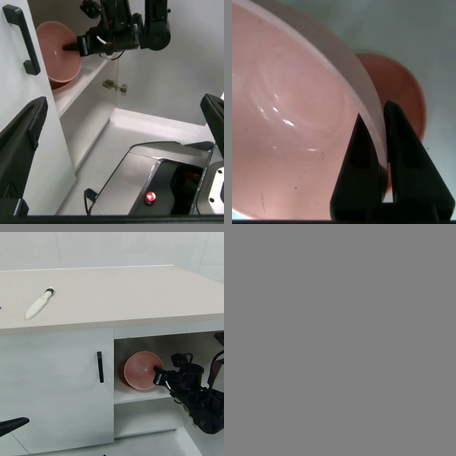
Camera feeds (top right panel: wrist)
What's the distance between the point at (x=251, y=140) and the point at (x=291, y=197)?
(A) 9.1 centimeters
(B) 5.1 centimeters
B
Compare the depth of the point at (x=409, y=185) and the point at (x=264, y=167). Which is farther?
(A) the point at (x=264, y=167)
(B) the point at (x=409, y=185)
A
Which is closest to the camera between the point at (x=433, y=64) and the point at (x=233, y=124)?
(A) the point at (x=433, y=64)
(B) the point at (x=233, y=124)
B
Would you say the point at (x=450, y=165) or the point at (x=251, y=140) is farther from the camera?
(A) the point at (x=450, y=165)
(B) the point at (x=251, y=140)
B
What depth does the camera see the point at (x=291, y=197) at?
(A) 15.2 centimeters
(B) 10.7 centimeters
A
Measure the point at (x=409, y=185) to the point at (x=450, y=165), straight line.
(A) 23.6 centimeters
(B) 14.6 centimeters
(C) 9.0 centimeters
C
